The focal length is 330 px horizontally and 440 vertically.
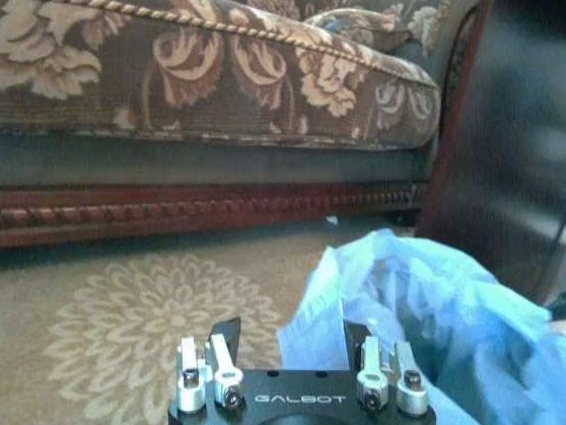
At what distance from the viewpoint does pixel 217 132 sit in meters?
0.68

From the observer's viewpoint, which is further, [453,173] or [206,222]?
[206,222]

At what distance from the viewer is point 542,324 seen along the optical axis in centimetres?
32.2

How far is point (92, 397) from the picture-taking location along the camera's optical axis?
0.48 m

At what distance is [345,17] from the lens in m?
1.12

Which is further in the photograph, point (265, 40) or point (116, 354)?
point (265, 40)

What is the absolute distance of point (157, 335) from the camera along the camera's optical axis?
607 mm

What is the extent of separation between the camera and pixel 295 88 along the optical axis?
0.77m

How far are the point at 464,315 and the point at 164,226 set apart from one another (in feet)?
1.98

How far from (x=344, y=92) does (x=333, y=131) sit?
0.269ft

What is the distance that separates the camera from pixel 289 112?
0.77 metres

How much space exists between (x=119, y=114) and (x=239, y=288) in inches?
15.32

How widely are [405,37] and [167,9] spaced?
3.064 ft

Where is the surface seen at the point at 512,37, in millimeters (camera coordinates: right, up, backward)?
(465, 266, -686)

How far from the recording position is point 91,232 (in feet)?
2.14

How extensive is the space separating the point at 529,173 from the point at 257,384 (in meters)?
1.06

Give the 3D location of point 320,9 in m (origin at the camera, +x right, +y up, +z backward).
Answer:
(0.166, 0.687, -1.512)

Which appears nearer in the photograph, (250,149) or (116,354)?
(116,354)

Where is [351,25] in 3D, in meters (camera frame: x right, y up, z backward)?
(0.225, 0.462, -1.107)

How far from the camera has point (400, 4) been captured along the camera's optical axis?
4.405 feet

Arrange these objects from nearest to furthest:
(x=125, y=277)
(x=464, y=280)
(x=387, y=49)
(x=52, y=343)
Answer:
1. (x=464, y=280)
2. (x=52, y=343)
3. (x=125, y=277)
4. (x=387, y=49)

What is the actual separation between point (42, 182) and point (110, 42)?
0.24m

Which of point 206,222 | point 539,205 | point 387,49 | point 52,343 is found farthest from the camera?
point 387,49
